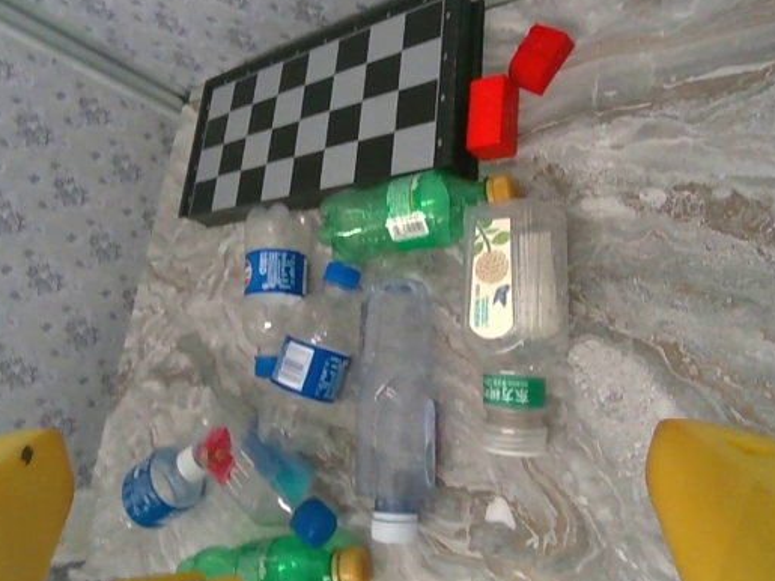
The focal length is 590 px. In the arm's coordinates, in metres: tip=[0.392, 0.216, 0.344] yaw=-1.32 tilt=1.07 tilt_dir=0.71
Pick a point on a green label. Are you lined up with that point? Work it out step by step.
Green label: at (512, 392)
Where the gripper would land if lowered straight down: (732, 495)
Error right in the picture ≈ -0.098 m
Error up in the picture ≈ 0.063 m
Picture right, in the arm's axes = (cos(yaw), sin(yaw)) = (cos(-1.32), sin(-1.32)) = (0.248, -0.969)
Picture up, in the arm's axes = (-sin(yaw), cos(yaw)) = (0.969, 0.248)
Move = error right · picture right + error up · picture up = -0.098 · (0.248, -0.969) + 0.063 · (0.969, 0.248) = (0.037, 0.111) m
Goal = tip + move = (0.392, 0.216) + (0.037, 0.111) = (0.429, 0.327) m
Distance to move = √(0.037² + 0.111²) = 0.117 m
Lined up (within 0.02 m)? 0.117 ≥ 0.02, so no
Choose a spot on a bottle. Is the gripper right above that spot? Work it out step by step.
Bottle: at (516, 249)
Where the gripper would land if lowered straight down: (732, 495)
Error right in the picture ≈ -0.071 m
Error up in the picture ≈ 0.145 m
Picture right, in the arm's axes = (cos(yaw), sin(yaw)) = (cos(-1.32), sin(-1.32)) = (0.248, -0.969)
Picture up, in the arm's axes = (-sin(yaw), cos(yaw)) = (0.969, 0.248)
Move = error right · picture right + error up · picture up = -0.071 · (0.248, -0.969) + 0.145 · (0.969, 0.248) = (0.123, 0.105) m
Goal = tip + move = (0.392, 0.216) + (0.123, 0.105) = (0.515, 0.321) m
Distance to move = √(0.123² + 0.105²) = 0.162 m
Lined up (within 0.02 m)? 0.162 ≥ 0.02, so no
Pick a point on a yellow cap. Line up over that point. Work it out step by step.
Yellow cap: at (352, 569)
Where the gripper would land if lowered straight down: (732, 495)
Error right in the picture ≈ -0.245 m
Error up in the picture ≈ -0.039 m
Picture right, in the arm's axes = (cos(yaw), sin(yaw)) = (cos(-1.32), sin(-1.32)) = (0.248, -0.969)
Picture up, in the arm's axes = (-sin(yaw), cos(yaw)) = (0.969, 0.248)
Move = error right · picture right + error up · picture up = -0.245 · (0.248, -0.969) + (-0.039) · (0.969, 0.248) = (-0.099, 0.228) m
Goal = tip + move = (0.392, 0.216) + (-0.099, 0.228) = (0.293, 0.444) m
Distance to move = √((-0.099)² + 0.228²) = 0.249 m
Lined up to begin with (within 0.02 m)? 0.249 ≥ 0.02, so no
